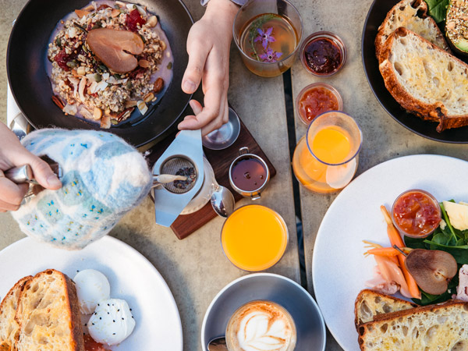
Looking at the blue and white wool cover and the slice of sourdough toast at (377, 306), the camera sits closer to the blue and white wool cover.
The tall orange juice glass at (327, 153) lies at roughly 758 millimeters from the camera.
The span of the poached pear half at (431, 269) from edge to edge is 53 millimeters.
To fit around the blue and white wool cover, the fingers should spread 129 millimeters.
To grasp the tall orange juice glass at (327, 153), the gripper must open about 82 millimeters.
